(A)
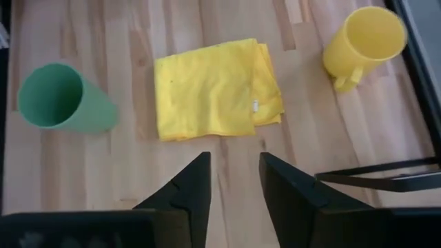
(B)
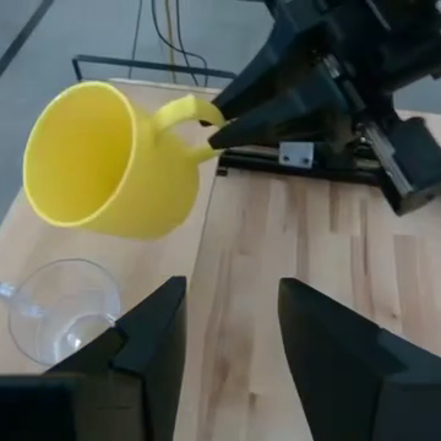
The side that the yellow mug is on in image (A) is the right.
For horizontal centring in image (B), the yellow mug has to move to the right.
